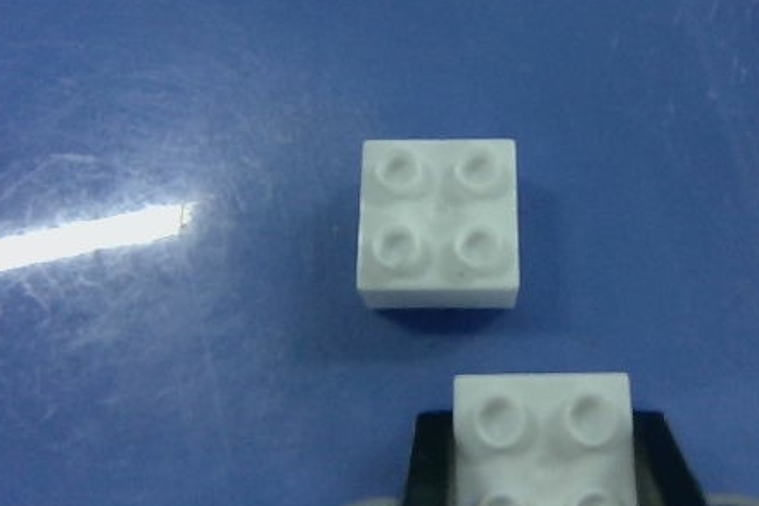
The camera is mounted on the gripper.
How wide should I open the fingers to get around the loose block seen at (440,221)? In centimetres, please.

~3.2 centimeters

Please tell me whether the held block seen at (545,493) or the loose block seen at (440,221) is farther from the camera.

the loose block

